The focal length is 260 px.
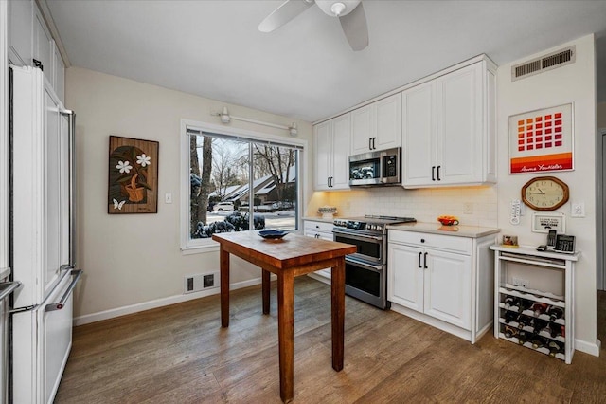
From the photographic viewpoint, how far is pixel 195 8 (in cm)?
175

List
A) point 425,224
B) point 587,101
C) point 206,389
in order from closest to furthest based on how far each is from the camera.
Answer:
point 206,389, point 587,101, point 425,224

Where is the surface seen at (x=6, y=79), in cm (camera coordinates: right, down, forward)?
(-135, -56, 117)

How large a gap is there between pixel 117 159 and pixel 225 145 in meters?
1.28

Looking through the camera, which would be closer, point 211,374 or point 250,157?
point 211,374

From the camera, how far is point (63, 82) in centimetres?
239

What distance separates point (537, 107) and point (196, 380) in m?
3.55

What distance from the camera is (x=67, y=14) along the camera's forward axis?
1814 millimetres

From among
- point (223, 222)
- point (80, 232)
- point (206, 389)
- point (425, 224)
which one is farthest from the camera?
point (223, 222)

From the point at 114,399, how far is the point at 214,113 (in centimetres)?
292

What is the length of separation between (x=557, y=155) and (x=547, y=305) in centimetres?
128

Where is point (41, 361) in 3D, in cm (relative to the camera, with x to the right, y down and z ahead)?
(-133, 81, 132)

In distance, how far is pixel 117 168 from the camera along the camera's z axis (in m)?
2.68

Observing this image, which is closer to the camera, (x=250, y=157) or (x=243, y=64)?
(x=243, y=64)

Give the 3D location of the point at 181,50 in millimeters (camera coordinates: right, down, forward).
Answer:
(-1059, -1315, 2246)

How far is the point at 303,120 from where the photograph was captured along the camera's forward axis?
14.0 ft

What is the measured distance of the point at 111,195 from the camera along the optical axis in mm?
2645

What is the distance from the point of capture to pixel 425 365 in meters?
1.93

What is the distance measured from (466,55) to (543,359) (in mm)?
2592

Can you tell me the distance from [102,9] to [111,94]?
1104 mm

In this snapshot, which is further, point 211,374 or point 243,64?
point 243,64

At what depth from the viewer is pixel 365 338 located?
2307 mm

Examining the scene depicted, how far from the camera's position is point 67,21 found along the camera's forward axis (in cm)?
189
